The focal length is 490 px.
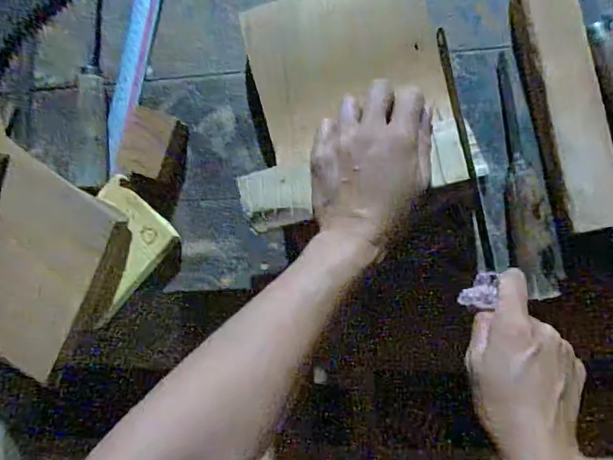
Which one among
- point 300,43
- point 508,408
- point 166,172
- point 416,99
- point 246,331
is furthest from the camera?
point 166,172

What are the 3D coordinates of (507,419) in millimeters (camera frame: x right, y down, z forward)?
(133, 126, 327)

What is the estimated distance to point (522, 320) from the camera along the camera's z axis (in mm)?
342

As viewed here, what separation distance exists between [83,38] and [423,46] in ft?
1.128

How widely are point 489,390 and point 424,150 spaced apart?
178mm

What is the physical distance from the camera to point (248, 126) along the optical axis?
0.487 meters

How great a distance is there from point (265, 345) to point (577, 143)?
1.000 feet

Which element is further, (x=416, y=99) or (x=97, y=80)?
(x=97, y=80)

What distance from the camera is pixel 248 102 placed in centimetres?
48.6

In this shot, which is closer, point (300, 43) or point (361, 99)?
point (361, 99)

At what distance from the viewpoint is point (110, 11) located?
504mm

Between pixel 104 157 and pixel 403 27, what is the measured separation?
0.312 metres

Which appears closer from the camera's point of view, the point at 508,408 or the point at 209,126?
the point at 508,408

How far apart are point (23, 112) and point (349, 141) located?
1.136 feet

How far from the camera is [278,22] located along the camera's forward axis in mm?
429

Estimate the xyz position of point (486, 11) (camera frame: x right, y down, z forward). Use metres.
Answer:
(0.167, -0.202, 0.455)

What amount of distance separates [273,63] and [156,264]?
0.220 metres

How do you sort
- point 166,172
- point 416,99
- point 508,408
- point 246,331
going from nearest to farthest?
point 246,331, point 508,408, point 416,99, point 166,172

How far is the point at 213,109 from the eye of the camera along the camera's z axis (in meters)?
0.487

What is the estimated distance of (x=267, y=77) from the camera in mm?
437

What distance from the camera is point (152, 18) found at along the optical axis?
1.628 ft

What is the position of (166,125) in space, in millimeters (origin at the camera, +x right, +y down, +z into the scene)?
(-139, -104, 483)

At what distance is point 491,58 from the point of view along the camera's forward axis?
0.453m
